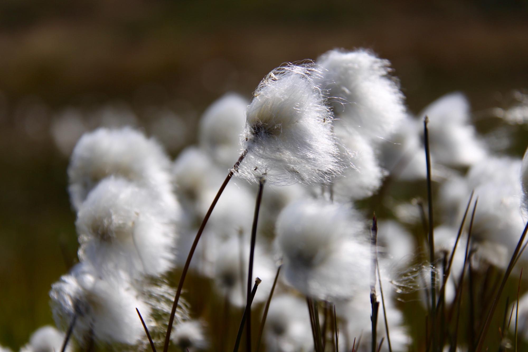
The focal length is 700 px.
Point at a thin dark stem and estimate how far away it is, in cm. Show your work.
Position in the image: (194, 247)
Endpoints: (163, 351), (245, 150)
Span in pixels = √((245 - 163)² + (351 - 150)²) = 217 px
Physical span ≈ 6.8 cm
Distance = focal length · physical span / span in pixels = 700 · 6.8 / 217 = 21.9 cm
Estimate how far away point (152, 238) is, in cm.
25.6
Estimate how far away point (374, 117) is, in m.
0.26
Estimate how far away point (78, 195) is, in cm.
29.4
